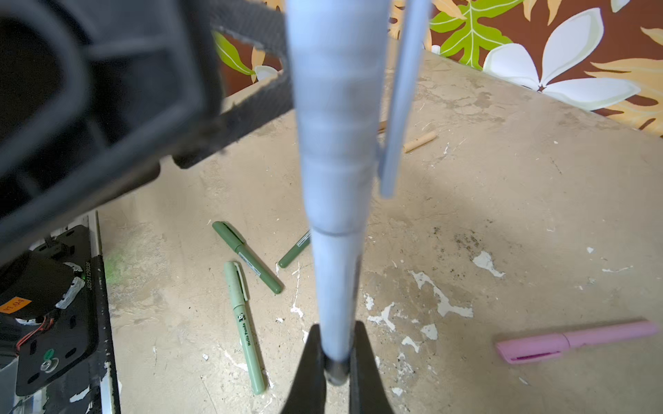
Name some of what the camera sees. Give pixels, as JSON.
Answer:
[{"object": "light blue pen", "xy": [335, 279]}]

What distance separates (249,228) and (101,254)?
217 millimetres

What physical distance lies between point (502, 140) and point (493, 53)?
230mm

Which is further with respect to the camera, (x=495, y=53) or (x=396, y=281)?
(x=495, y=53)

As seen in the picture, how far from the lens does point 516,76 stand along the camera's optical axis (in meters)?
0.454

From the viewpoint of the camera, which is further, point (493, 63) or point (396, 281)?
point (493, 63)

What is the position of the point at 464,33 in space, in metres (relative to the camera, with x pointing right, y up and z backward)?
(0.280, 0.338, -0.489)

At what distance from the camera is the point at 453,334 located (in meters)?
0.226

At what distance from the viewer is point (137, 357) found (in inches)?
9.85

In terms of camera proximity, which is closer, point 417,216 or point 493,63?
point 417,216

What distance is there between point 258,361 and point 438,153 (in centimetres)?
34.6

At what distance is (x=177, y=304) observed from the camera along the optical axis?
277mm

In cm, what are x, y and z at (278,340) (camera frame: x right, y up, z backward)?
(-5.4, -13.1, -24.2)

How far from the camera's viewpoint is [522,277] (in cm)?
24.6

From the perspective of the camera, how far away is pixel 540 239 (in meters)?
0.265

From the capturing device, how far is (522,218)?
0.282m

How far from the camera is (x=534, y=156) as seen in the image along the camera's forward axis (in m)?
0.331

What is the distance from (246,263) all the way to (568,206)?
40.0 centimetres
